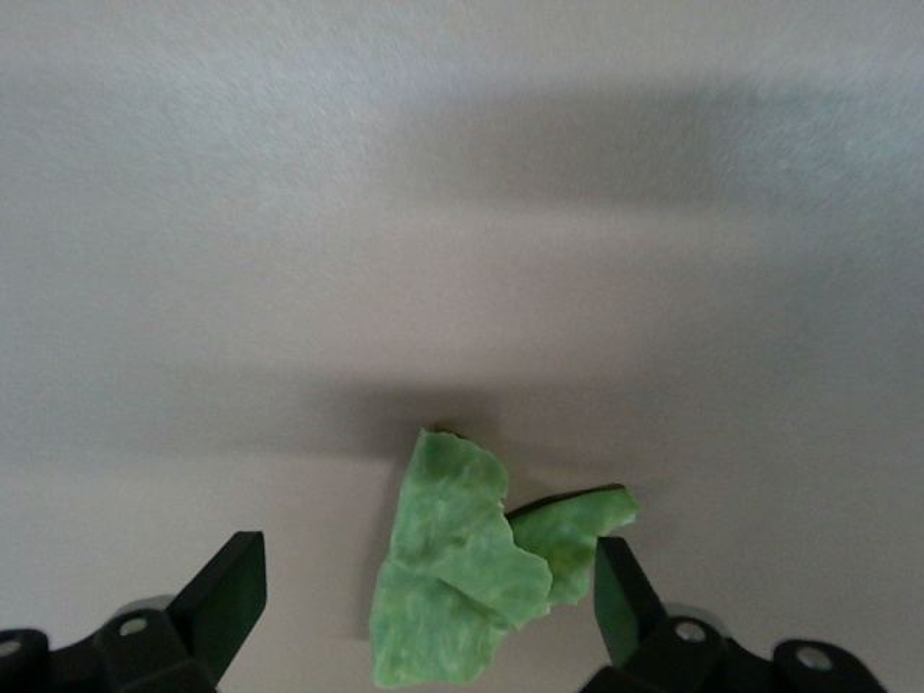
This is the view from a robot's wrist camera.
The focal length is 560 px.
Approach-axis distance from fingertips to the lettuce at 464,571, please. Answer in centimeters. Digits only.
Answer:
3.9
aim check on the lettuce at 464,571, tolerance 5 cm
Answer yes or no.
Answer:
yes
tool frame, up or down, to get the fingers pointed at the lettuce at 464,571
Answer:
down
